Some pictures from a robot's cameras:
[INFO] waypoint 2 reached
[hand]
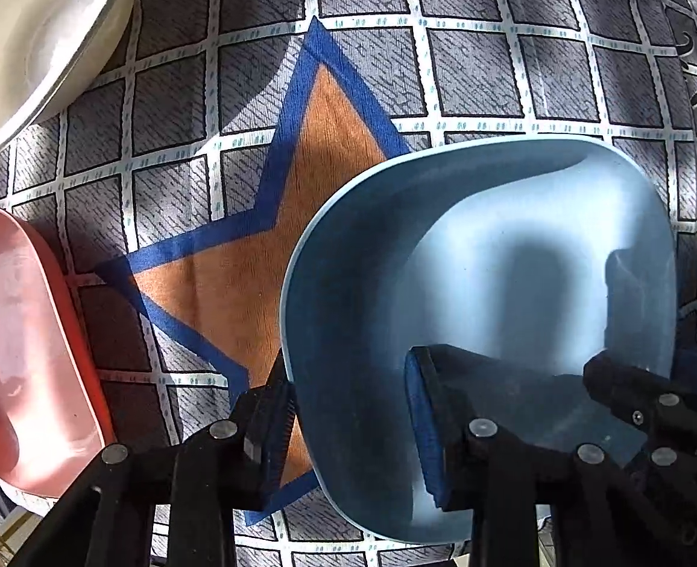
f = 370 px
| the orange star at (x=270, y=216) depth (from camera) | 5.4 in |
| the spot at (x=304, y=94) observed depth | 5.1 in |
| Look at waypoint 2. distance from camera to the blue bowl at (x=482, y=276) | 5.4 in |
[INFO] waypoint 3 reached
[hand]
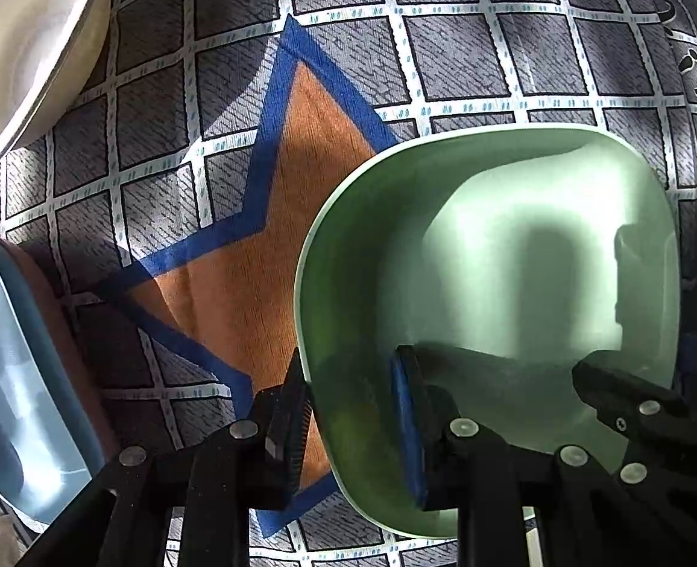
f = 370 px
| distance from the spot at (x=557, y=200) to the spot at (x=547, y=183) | 0.3 in |
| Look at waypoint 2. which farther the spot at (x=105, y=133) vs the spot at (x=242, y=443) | The spot at (x=105, y=133) |
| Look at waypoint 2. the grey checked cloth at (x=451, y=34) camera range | 4.9 in |
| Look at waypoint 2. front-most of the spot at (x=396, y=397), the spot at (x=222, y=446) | The spot at (x=222, y=446) |
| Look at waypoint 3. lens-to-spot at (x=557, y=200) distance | 4.5 in |
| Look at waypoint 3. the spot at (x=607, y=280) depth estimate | 4.6 in |
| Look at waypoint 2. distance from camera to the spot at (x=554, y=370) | 5.7 in |
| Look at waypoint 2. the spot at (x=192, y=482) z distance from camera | 2.4 in |
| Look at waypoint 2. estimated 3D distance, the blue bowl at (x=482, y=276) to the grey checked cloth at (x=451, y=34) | 4.0 in |
